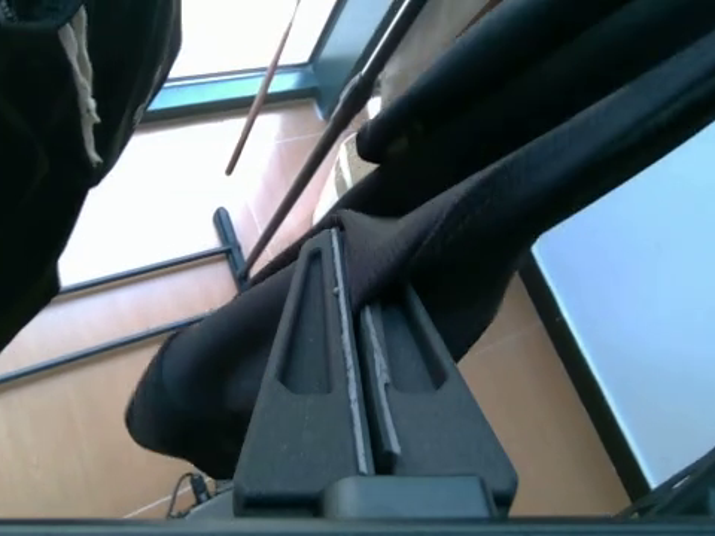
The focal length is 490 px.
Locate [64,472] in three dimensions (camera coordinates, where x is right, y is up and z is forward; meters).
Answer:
(-0.653, -0.459, 1.018)

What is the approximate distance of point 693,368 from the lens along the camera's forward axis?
1.372 metres

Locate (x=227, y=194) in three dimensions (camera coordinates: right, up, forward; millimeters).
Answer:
(-387, 219, 1408)

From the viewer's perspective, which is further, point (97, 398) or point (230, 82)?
point (230, 82)

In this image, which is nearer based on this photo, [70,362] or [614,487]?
[70,362]

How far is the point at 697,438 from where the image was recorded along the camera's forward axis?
141.7cm

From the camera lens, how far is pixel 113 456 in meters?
1.069

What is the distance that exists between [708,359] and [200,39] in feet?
5.449

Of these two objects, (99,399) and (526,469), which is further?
(526,469)

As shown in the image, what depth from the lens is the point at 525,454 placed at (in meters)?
1.536

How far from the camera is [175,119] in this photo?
1412mm

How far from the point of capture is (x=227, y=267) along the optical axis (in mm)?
1329

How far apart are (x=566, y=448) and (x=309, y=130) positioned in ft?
4.337

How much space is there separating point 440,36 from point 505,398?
1.101 m

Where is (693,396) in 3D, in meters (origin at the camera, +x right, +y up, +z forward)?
(0.899, -0.348, 1.393)

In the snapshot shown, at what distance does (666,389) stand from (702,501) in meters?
1.130

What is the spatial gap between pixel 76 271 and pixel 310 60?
3.274 feet

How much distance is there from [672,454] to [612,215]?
2.355 feet

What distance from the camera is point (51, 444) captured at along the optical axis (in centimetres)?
102.2

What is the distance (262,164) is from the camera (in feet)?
4.907

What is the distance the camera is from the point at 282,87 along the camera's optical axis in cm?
156.1
